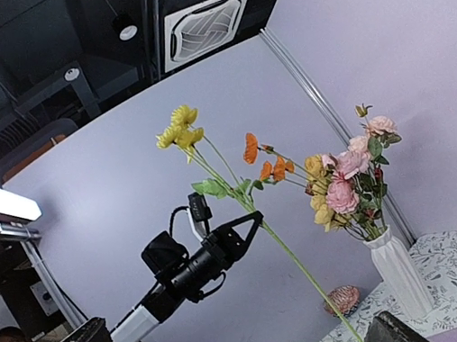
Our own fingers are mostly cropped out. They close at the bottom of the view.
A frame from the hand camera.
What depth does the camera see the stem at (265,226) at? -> 531mm.
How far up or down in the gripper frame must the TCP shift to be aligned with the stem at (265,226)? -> Down 212mm.
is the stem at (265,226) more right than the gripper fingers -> Yes.
